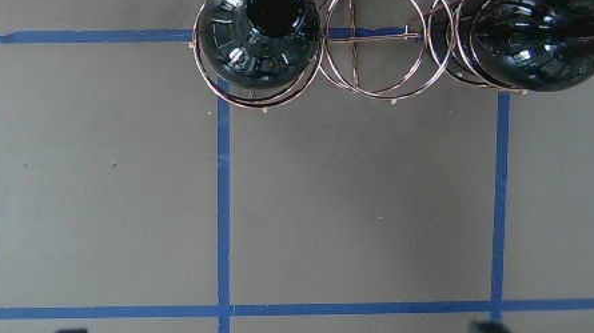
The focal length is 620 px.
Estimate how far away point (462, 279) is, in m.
0.540
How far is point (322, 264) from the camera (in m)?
0.537
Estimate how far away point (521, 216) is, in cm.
53.6
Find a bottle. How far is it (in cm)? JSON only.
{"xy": [259, 20], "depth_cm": 26.3}
